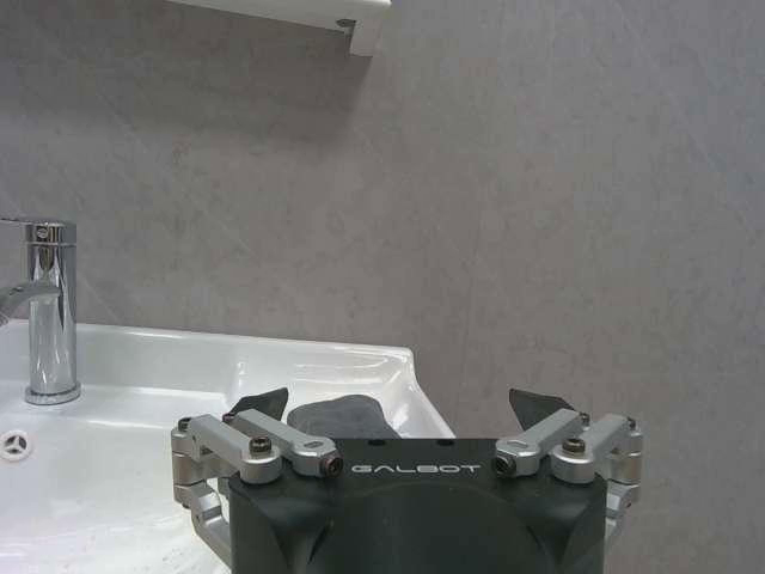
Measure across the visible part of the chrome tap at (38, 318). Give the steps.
Physical span ≈ 19.4 cm
Endpoints: (36, 219), (41, 405)
Apparent span = √((41 − 36)² + (405 − 219)²) = 186 px
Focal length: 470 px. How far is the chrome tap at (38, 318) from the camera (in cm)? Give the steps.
Depth = focal length × physical span ÷ apparent span = 470 × 19.4 ÷ 186 = 49.0 cm
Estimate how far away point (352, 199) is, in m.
0.591
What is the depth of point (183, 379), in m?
0.552
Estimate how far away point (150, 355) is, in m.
0.548
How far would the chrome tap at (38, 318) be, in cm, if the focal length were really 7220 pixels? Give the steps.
Depth = focal length × physical span ÷ apparent span = 7220 × 19.4 ÷ 186 = 753.1 cm
